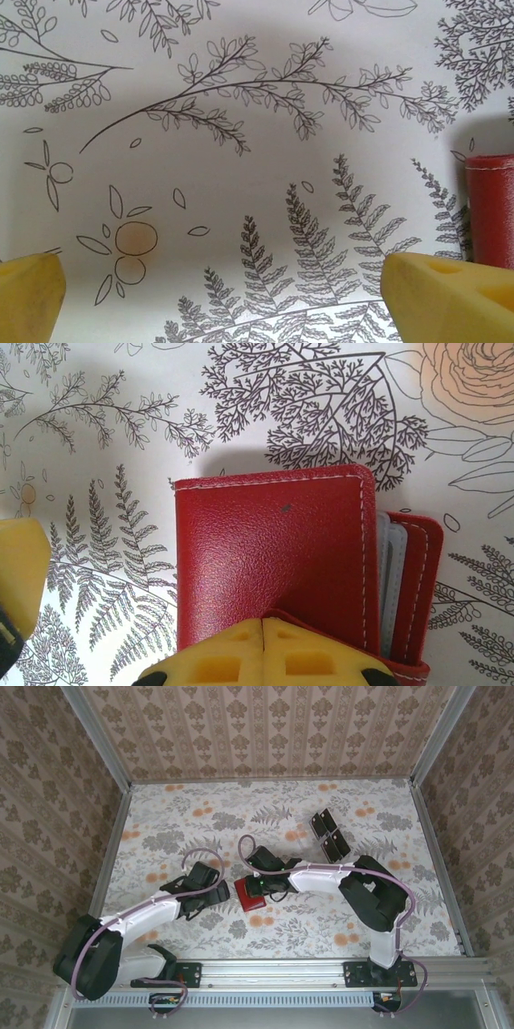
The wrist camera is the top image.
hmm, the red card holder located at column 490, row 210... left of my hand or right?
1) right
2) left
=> 1
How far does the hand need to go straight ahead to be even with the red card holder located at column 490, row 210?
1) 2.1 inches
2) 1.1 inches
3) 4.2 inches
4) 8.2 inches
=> 2
